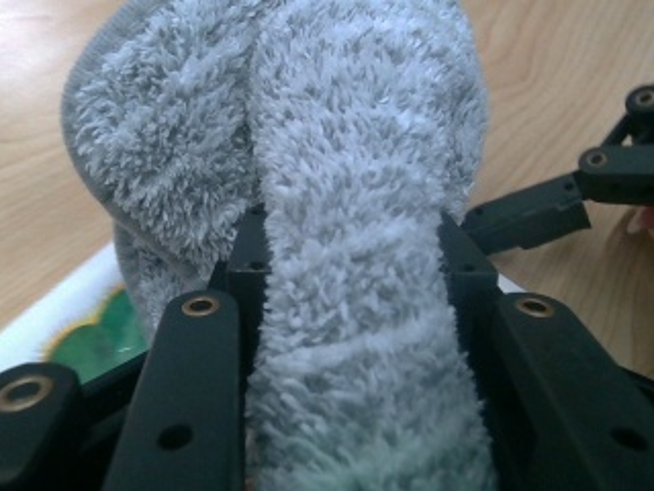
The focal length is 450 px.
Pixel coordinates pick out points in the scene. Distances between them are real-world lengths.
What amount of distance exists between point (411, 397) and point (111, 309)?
0.101 m

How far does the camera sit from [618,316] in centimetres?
16.0

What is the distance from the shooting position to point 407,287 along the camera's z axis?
70 mm

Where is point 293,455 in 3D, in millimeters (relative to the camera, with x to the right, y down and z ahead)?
(-5, 29, 60)

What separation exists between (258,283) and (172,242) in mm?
35

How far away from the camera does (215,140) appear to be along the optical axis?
0.319 feet

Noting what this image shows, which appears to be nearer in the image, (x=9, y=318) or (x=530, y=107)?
(x=9, y=318)

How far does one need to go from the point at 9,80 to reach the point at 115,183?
0.139 metres

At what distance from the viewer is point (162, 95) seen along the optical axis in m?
0.092

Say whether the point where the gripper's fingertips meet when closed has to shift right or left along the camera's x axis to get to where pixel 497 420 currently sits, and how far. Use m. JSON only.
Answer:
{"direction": "right", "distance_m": 0.018}

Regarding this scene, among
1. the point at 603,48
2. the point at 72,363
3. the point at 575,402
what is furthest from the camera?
the point at 603,48

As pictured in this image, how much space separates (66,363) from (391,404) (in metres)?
0.101

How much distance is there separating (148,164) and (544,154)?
0.547ft

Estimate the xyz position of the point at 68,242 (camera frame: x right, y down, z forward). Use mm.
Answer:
(-91, -1, 154)

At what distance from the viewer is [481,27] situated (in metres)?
0.229

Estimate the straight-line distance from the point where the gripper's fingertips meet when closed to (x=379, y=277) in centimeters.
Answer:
4.4

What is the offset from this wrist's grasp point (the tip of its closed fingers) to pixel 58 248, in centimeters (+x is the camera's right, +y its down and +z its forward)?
(-10.1, -0.6, 3.8)

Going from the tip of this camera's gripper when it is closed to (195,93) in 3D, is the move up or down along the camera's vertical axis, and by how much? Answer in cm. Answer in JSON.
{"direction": "up", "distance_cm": 4.0}

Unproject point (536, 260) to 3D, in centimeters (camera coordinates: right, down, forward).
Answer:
(7.9, 0.6, 16.8)

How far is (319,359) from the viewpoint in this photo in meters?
0.064

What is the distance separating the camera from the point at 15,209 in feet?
0.516

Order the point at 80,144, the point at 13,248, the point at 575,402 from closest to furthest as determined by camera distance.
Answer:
the point at 575,402, the point at 80,144, the point at 13,248

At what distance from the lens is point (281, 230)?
79 millimetres

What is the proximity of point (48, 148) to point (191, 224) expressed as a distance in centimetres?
11.0

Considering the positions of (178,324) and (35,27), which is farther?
(35,27)

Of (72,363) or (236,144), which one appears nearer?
(236,144)

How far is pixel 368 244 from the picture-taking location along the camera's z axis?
72 mm
